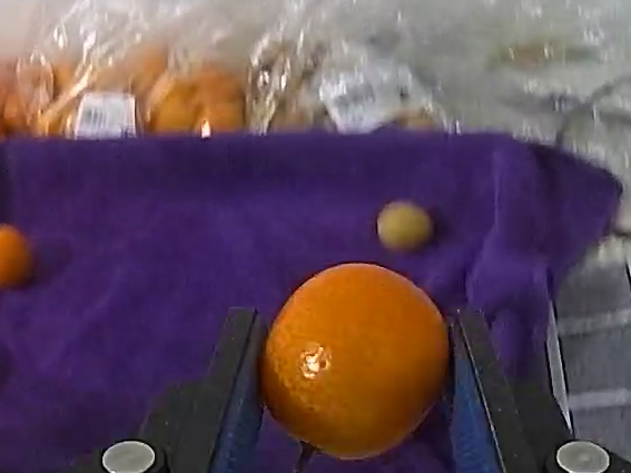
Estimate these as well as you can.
### If the robot picked up the mandarin, which horizontal direction would it need to carry it to reach the cloth at (91,343)?
left

### if the fingers only open to 4.3 centimetres, is the mandarin narrow enough for them?
Yes.

### Which is true of the cloth at (91,343) compared with the mandarin: it is farther from the camera, or it is closer to the camera?
farther

